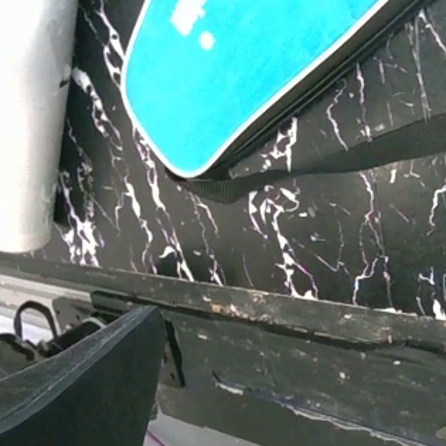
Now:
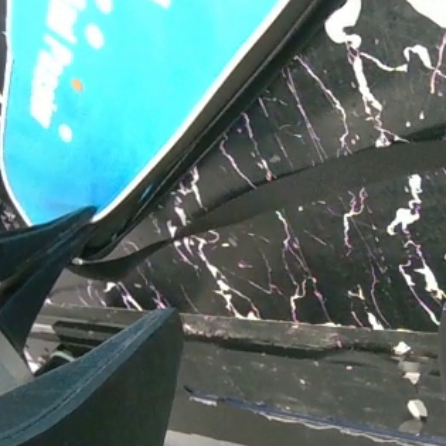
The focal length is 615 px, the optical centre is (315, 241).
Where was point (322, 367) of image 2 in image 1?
[367, 360]
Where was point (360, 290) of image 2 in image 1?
[431, 274]
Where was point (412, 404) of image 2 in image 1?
out of view
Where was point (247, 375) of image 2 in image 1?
[283, 364]
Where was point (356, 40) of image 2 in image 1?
out of view
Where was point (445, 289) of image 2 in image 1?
out of view
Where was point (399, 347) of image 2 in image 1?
out of view
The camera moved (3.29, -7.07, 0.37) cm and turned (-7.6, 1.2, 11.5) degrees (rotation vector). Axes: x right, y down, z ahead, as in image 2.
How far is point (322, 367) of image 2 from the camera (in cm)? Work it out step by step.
Same point in image 1: (367, 360)
Lens distortion: small
Corrected for the turn = (367, 360) rotated by (7.6, -1.2, -11.5) degrees = (368, 266)
Parallax in y = 266 - 367 = -101 px
Pixels from centre = 266 - 241 = 25 px
Depth = (focal length * move down - pixels from centre * move ahead) / parallax = (615 * (-7.07) - 25 * 0.37) / (-101) = (-4348.05 - 9.25) / (-101) = -4357.3 / (-101) = 43.1 cm
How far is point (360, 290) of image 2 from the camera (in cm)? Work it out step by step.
Same point in image 1: (431, 274)
Lens distortion: small
Corrected for the turn = (431, 274) rotated by (7.6, -1.2, -11.5) degrees = (414, 170)
Parallax in y = 170 - 290 = -120 px
Pixels from centre = 170 - 241 = -71 px
Depth = (focal length * move down - pixels from centre * move ahead) / parallax = (615 * (-7.07) - (-71) * 0.37) / (-120) = (-4348.05 - (-26.27)) / (-120) = -4321.78 / (-120) = 36.0 cm
